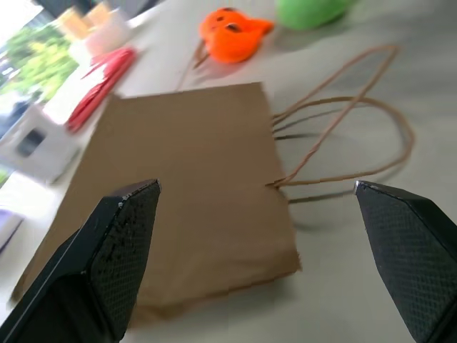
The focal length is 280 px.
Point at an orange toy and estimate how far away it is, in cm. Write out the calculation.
Location: (232, 36)
Opposite edges: (201, 26), (259, 46)
Size in the image = √((259 - 201)² + (46 - 26)²) = 61 px
Actual size ≈ 8.1 cm
Distance = focal length × actual size / size in the image = 280 × 8.1 / 61 = 37.2 cm
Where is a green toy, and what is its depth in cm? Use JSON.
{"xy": [298, 14], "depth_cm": 30.0}
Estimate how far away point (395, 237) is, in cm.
7.7
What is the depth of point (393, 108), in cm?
20.2
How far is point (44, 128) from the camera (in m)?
0.41
